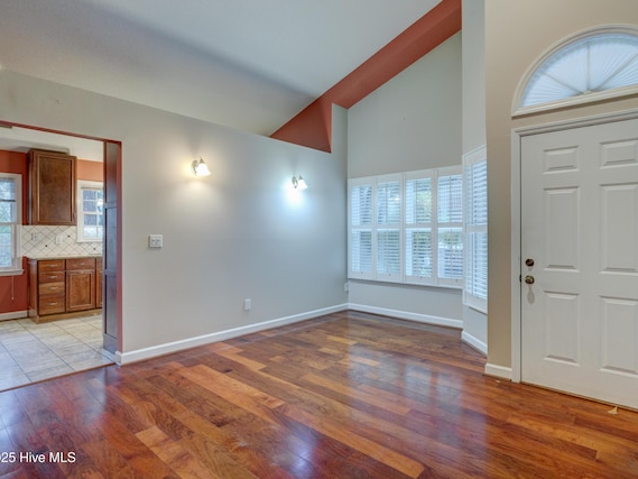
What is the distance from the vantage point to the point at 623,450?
6.43ft

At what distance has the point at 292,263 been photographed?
5060 mm

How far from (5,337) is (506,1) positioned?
21.3 ft

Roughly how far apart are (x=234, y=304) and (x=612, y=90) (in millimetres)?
4119

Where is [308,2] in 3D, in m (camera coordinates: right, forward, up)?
(-0.10, 3.88, 2.58)

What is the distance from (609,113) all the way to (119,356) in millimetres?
4585

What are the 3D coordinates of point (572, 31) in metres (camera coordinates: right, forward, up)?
(1.89, 2.57, 1.54)

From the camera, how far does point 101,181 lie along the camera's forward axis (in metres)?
6.49

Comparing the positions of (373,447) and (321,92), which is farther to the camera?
(321,92)

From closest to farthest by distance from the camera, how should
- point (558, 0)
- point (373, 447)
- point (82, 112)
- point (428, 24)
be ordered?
point (373, 447) → point (558, 0) → point (82, 112) → point (428, 24)

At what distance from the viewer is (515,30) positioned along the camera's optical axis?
2.83m

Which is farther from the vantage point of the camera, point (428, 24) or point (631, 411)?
point (428, 24)

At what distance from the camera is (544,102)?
2.72 meters

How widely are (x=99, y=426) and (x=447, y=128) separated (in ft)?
15.3

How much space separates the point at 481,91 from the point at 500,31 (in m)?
0.74

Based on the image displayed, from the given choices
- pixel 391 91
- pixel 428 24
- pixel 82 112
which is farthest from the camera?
pixel 391 91

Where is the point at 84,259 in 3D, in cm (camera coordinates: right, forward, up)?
(-371, 582, -32)

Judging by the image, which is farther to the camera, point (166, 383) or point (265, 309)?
point (265, 309)

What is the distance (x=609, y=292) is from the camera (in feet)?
8.19

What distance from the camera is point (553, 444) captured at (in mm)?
2031

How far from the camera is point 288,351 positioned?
382 cm

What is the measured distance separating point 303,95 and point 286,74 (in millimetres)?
673

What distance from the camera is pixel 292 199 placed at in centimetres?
503
